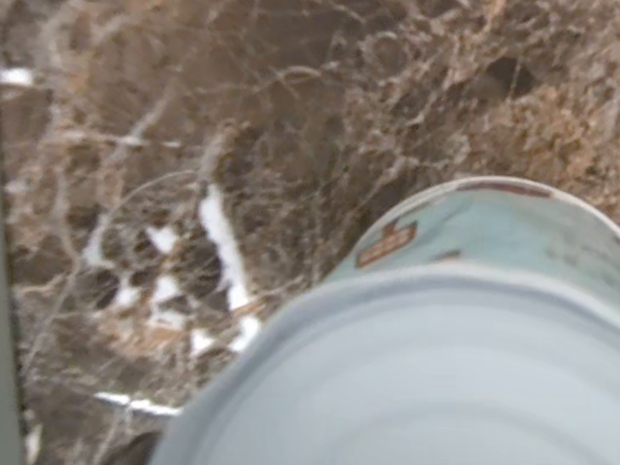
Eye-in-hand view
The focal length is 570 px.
Input: How far from point (230, 232) is point (40, 257)? Give it in millimetres. A rough figure will do. Just the number.
Output: 48
Input: What's the distance from my viewpoint to point (358, 73)? Give it in millimetres. A rough figure will do. Just the number.
Output: 117
Input: If I'm looking through this camera, how far away is point (40, 257)? Give it in millimetres. A rough figure will do. Just the number.
Output: 154
Input: Between point (230, 232) and point (49, 330), which is nearer the lens?
Output: point (230, 232)
